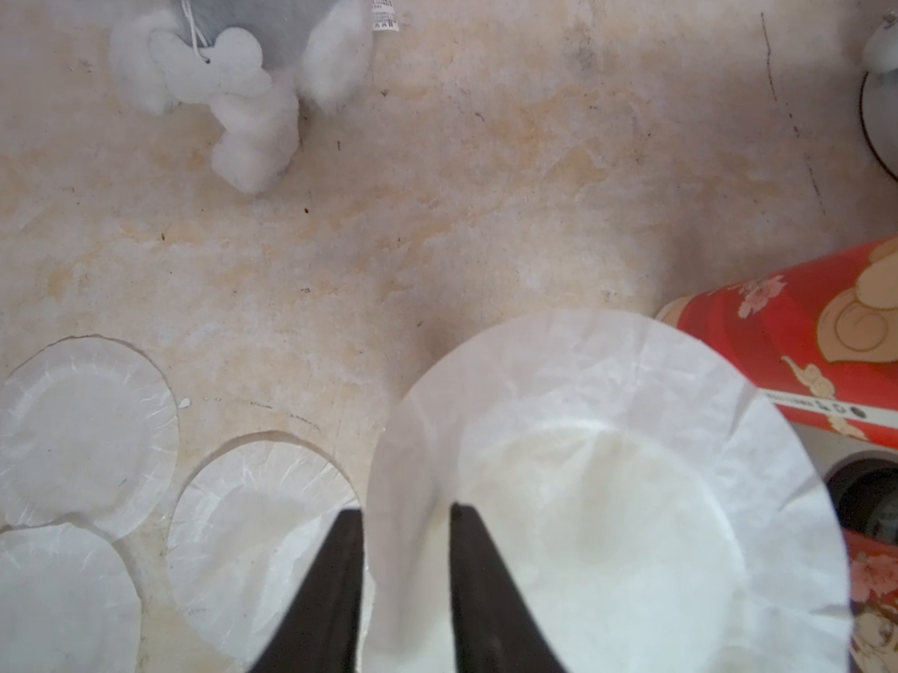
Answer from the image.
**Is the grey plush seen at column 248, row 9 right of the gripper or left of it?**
The grey plush seen at column 248, row 9 is positioned to the gripper's left.

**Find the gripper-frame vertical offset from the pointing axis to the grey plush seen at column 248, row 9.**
The up/down move of the end effector in its own frame that lines it up with the grey plush seen at column 248, row 9 is 10.5 cm up.

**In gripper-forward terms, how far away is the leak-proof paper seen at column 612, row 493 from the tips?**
Ignoring sideways offset, the leak-proof paper seen at column 612, row 493 is ahead of the fingertips along the gripper's axis by 1.2 cm.

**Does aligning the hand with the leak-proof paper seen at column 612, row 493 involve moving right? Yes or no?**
yes

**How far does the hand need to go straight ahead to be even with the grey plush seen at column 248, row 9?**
The axial distance from the jaws to the grey plush seen at column 248, row 9 is 16.3 cm.

